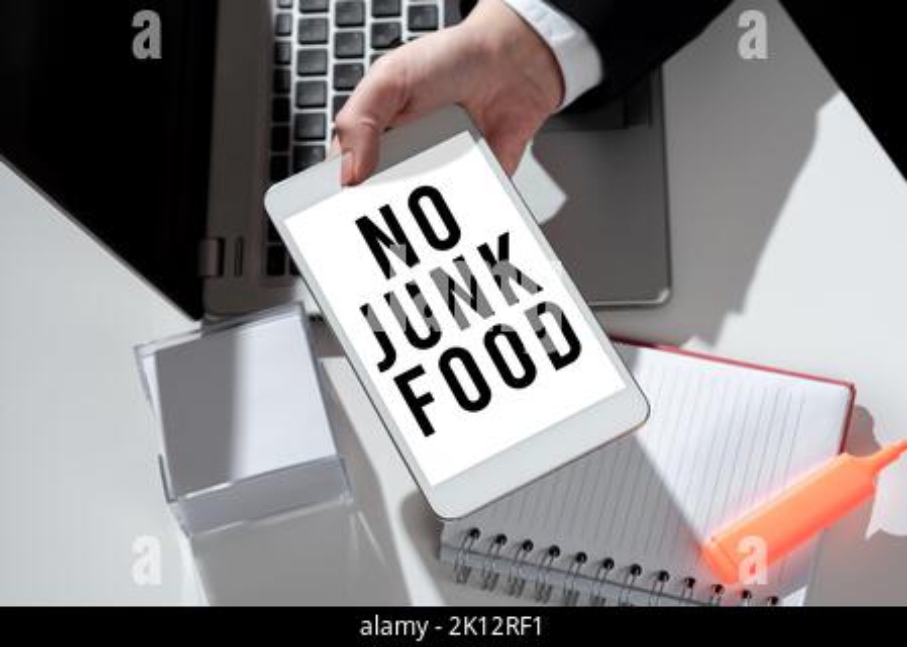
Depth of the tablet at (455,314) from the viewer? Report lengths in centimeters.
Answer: approximately 75.8 centimeters
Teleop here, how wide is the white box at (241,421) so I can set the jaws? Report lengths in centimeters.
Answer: approximately 9.2 centimeters
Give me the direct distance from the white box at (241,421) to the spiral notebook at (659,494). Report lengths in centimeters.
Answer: approximately 23.7 centimeters
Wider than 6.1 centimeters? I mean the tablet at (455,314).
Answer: yes
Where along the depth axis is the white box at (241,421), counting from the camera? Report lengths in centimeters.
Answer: approximately 84.1 centimeters
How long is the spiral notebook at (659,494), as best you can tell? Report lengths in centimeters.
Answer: approximately 24.6 centimeters
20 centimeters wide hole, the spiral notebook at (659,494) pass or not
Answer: yes
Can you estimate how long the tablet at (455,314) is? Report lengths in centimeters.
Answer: approximately 18.7 centimeters
